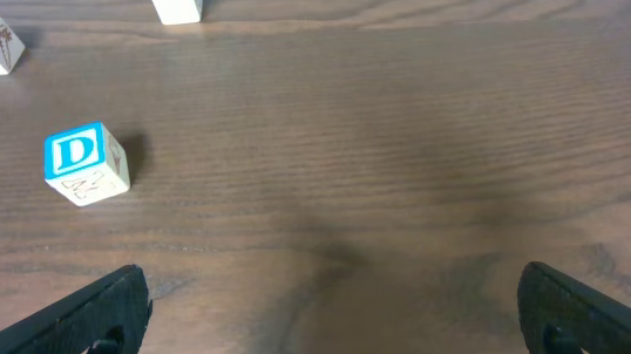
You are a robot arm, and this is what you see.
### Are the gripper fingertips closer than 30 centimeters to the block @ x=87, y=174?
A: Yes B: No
A

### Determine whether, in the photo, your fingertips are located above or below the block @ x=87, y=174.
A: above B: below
B

